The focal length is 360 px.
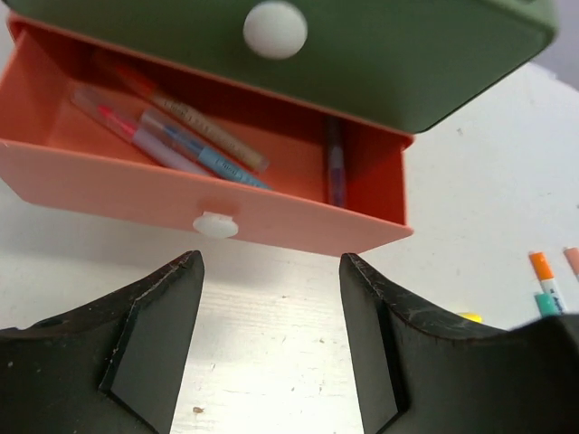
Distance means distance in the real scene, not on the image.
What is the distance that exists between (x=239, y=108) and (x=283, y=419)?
0.224 m

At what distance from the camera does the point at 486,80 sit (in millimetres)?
140

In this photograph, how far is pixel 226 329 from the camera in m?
0.266

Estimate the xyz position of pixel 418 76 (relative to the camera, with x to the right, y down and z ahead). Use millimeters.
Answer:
(54, -57, 141)

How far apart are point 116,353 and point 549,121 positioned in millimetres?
626

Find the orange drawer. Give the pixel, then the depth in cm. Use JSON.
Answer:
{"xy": [90, 185], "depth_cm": 14.5}

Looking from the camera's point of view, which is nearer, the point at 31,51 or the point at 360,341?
the point at 360,341

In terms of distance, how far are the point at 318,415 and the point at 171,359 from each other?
7.95 inches

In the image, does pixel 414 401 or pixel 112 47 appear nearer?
pixel 414 401

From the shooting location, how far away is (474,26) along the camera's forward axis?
4.64 inches

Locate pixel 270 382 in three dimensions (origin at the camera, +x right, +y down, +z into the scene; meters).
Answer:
(-0.009, 0.122, 0.266)

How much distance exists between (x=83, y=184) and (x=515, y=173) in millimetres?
481

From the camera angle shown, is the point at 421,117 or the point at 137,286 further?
the point at 421,117

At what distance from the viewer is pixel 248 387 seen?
0.851ft

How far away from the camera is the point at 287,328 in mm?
283

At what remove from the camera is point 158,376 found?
100mm

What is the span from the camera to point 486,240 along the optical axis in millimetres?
389

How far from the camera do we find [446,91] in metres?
0.147
